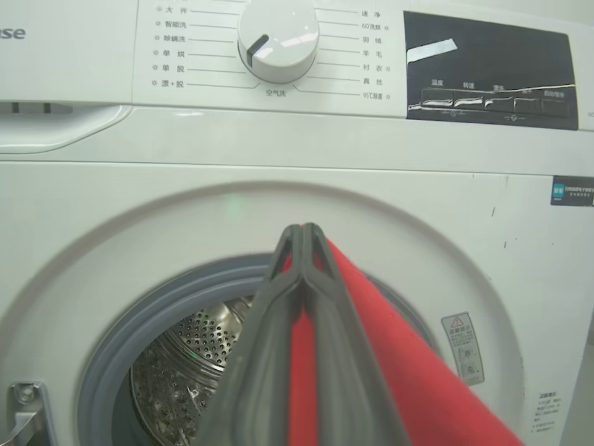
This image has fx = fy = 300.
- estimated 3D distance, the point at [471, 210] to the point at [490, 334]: 13.2 cm
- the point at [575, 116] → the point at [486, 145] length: 9.1 cm
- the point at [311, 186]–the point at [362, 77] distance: 9.0 cm
